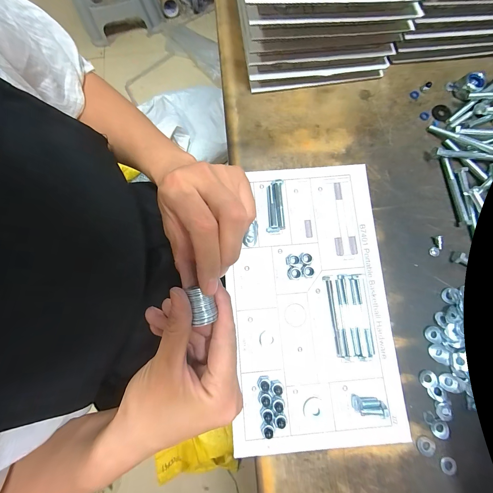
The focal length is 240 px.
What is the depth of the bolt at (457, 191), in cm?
36.1
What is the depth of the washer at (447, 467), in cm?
29.8
